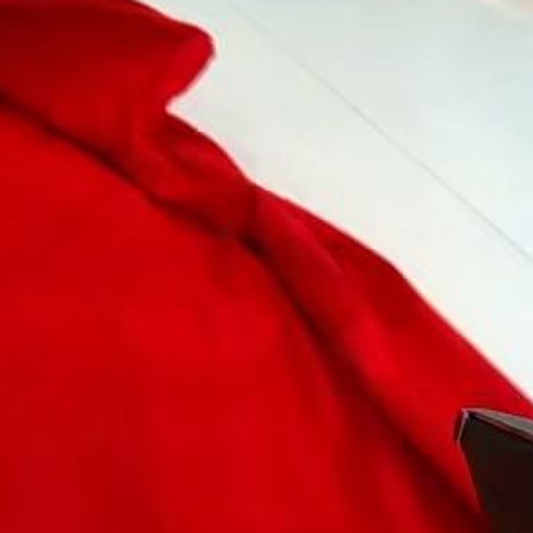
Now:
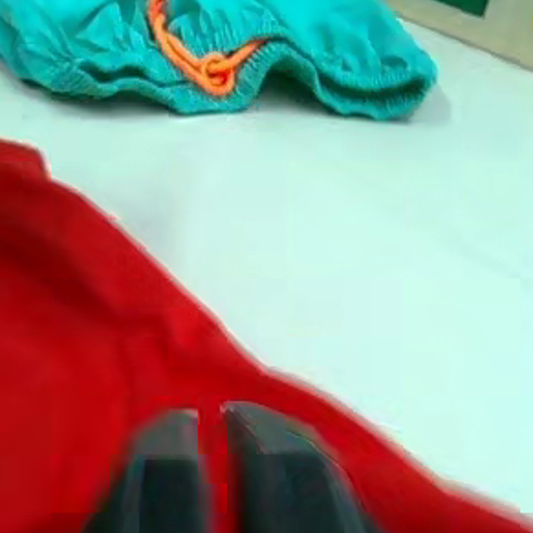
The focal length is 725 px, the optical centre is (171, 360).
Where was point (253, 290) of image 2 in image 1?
hidden
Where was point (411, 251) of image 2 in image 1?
[279, 77]
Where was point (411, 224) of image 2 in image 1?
[283, 57]
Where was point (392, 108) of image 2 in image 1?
out of view
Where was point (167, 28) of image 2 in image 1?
out of view
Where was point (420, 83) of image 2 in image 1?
out of view
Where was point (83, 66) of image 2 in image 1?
out of view
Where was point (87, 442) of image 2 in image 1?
out of view
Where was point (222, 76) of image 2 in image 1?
out of view
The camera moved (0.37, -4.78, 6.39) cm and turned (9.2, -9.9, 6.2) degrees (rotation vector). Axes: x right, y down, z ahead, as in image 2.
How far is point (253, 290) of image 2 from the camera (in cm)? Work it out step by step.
In image 1: hidden, so can't triangulate
Depth: about 28.2 cm
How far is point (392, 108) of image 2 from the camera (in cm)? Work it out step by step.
In image 1: out of view, so can't triangulate
Depth: about 42.9 cm
